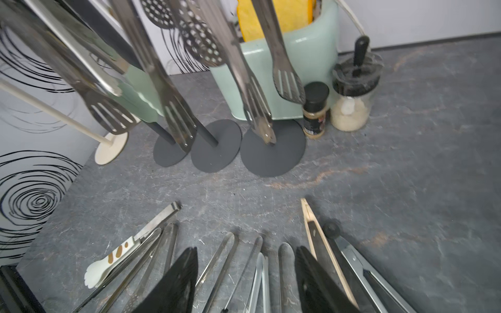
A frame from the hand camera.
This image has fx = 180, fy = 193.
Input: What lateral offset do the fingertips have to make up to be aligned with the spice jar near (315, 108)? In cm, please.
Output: 10.7 cm right
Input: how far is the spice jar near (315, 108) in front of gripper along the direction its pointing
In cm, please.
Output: 21.1 cm
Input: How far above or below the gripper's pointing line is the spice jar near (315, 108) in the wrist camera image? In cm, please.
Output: 2.9 cm up
